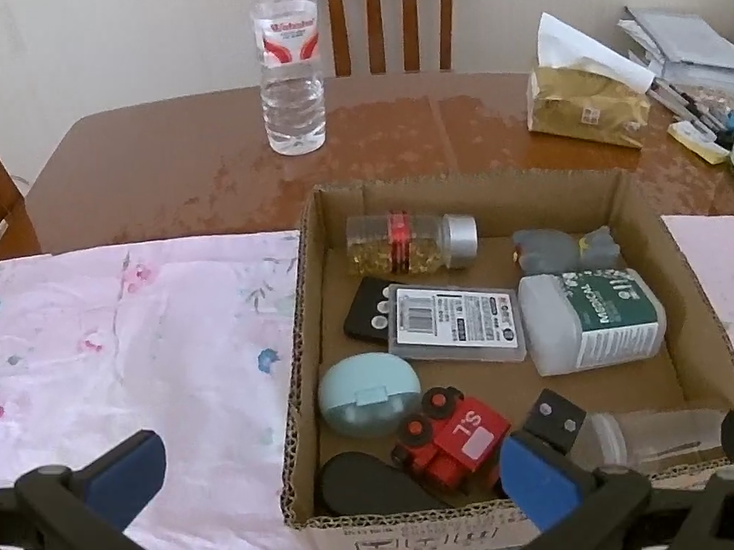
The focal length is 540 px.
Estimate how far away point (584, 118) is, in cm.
49.5
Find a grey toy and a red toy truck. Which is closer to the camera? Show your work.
Grey toy: pixel (539, 249), depth: about 34.3 cm
Red toy truck: pixel (454, 435), depth: about 27.5 cm
Depths: 27.5 < 34.3
Answer: red toy truck
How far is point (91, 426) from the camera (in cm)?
34.1
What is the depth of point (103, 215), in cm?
50.3
